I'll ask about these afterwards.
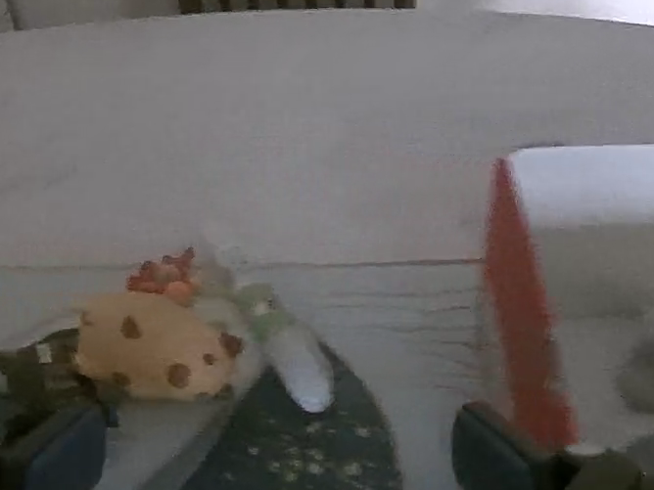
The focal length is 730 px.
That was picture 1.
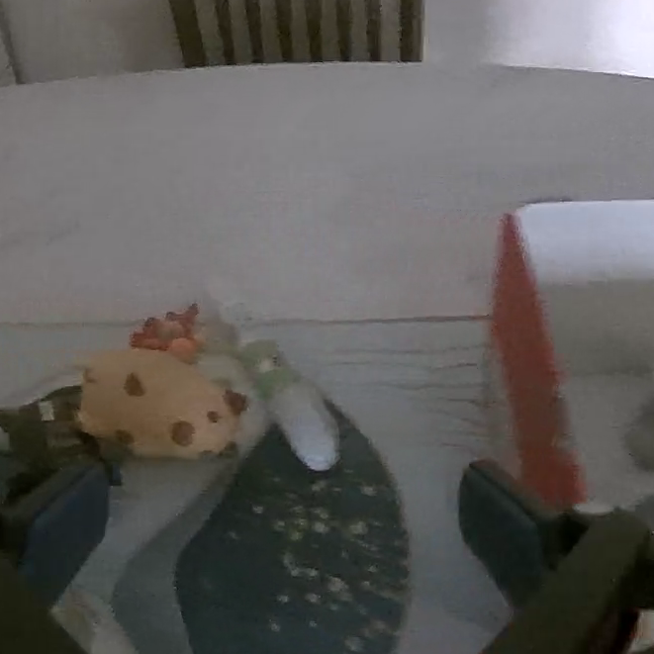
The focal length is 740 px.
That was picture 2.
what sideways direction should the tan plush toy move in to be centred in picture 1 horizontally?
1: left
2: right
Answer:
2
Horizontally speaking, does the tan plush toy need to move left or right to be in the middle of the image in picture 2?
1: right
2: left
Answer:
1
